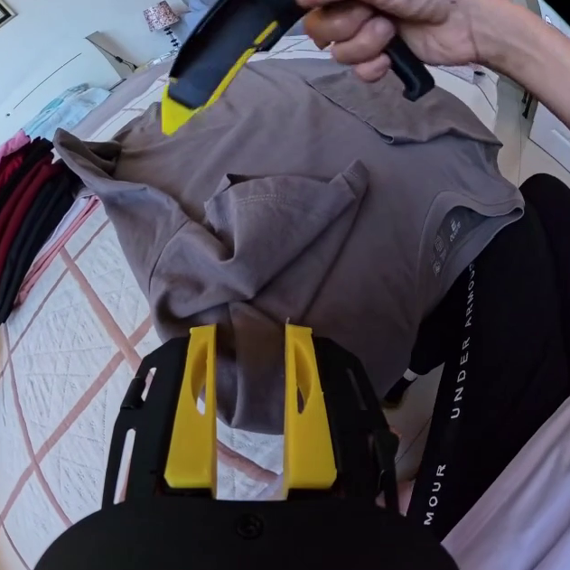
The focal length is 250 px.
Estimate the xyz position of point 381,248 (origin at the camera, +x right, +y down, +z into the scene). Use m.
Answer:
(0.086, -0.034, 0.222)

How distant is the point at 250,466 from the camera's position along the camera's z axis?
0.177 meters

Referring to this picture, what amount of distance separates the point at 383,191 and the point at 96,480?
15.85 inches

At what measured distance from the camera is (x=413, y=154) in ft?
0.904

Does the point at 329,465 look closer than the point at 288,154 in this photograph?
Yes

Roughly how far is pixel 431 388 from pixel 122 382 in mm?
838

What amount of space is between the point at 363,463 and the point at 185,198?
0.969ft

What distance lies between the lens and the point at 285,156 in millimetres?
279

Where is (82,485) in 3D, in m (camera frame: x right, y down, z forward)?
(-0.193, 0.190, 0.140)

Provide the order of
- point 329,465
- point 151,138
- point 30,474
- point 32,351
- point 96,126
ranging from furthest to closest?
1. point 96,126
2. point 151,138
3. point 32,351
4. point 30,474
5. point 329,465

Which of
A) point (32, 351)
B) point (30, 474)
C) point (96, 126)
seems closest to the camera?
point (30, 474)

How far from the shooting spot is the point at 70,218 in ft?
1.101

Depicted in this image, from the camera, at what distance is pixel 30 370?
0.703 feet

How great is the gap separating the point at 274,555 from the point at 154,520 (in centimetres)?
2.7

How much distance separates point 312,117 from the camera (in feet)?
1.025

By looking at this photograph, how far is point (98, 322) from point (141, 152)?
0.357 m

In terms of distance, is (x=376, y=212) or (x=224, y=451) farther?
(x=376, y=212)

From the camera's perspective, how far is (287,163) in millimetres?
271

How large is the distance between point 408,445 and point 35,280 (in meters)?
1.023

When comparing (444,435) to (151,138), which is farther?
(151,138)

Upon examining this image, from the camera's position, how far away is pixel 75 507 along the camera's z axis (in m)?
0.127

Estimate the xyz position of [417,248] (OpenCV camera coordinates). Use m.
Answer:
(0.128, -0.038, 0.233)

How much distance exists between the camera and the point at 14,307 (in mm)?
302
